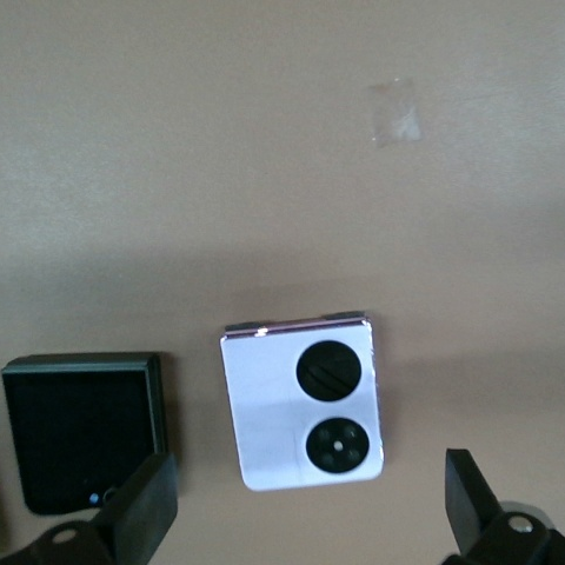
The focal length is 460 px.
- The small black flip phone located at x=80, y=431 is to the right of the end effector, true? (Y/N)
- N
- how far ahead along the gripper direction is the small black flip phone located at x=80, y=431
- approximately 2.6 in
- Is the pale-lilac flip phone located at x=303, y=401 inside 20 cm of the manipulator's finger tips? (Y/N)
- Y
